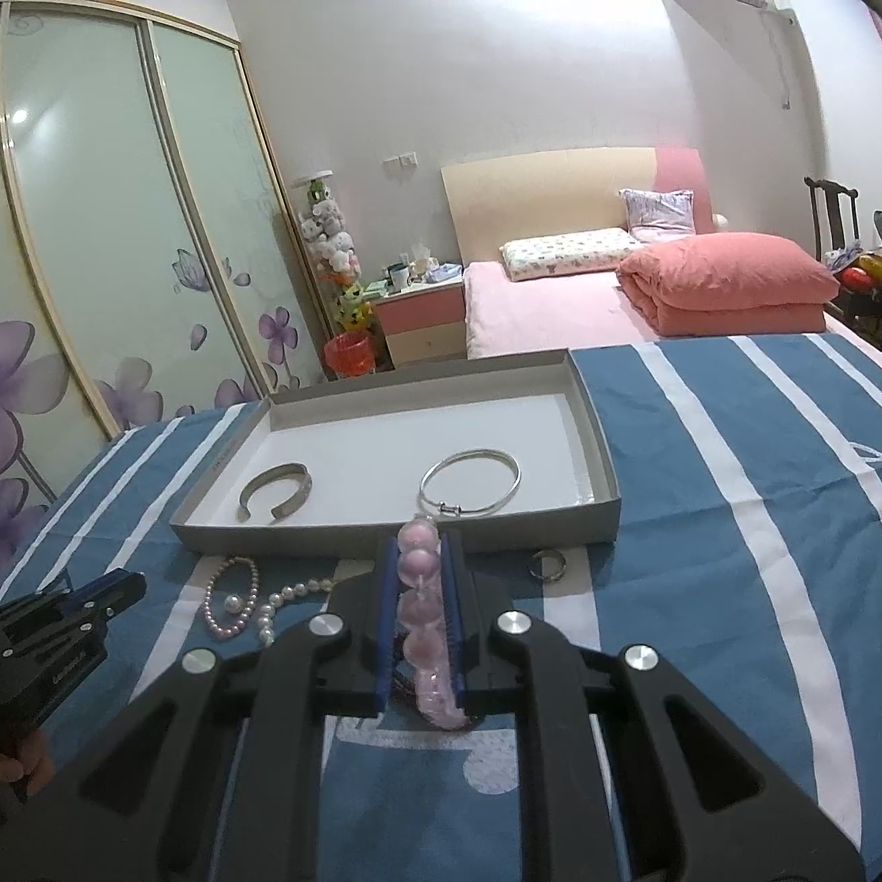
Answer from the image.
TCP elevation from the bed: 10 cm.
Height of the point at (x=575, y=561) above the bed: 0 cm.
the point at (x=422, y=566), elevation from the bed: 11 cm.
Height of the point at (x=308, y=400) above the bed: 2 cm.
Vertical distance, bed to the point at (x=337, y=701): 13 cm.
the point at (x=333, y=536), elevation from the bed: 3 cm.
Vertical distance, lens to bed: 20 cm.
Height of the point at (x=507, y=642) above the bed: 12 cm.
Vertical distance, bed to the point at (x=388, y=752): 0 cm.
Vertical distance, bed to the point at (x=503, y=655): 12 cm.
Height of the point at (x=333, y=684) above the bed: 13 cm.
